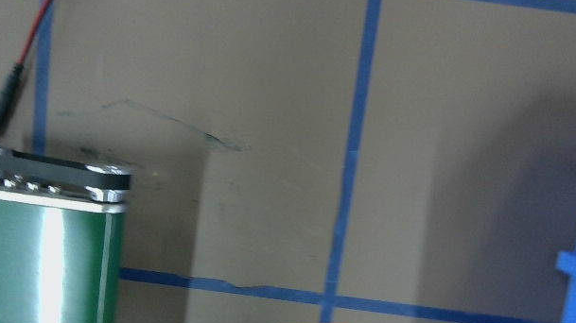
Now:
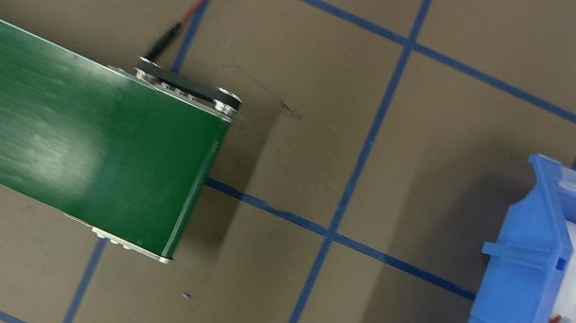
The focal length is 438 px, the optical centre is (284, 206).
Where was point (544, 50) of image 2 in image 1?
out of view
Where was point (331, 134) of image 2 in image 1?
[291, 160]
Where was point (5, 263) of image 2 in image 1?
out of view
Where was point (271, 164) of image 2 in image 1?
[220, 227]
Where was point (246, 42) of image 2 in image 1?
[125, 59]
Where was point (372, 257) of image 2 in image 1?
[395, 311]
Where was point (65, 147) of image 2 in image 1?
out of view
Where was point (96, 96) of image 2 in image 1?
out of view
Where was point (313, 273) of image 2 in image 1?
out of view
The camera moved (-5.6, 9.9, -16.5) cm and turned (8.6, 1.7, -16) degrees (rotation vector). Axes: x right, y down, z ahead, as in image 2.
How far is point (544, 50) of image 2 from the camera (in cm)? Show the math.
Match in image 1: out of view, so can't triangulate
Estimated depth ≈ 50.1 cm
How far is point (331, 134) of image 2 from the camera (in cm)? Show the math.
Match in image 1: (291, 160)
Lens distortion: small
With the camera's turn undone = (291, 160) rotated by (-8.6, -1.7, 16) degrees = (281, 227)
Disparity in y = 227 - 134 = 93 px
Pixels from centre = 227 - 206 = 21 px
Depth = (focal length · move down - pixels from centre · move ahead) / disparity = (438 · 9.9 - 21 · (-16.5)) / 93 = (4336.2 - (-346.5)) / 93 = 4682.7 / 93 = 50.4 cm
